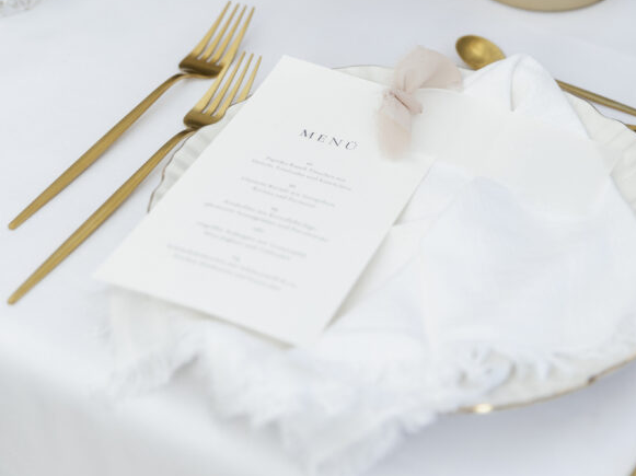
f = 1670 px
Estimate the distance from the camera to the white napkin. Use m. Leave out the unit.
0.773
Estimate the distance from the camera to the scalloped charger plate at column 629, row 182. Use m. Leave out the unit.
0.852
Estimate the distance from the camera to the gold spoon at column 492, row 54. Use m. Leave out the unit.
0.990
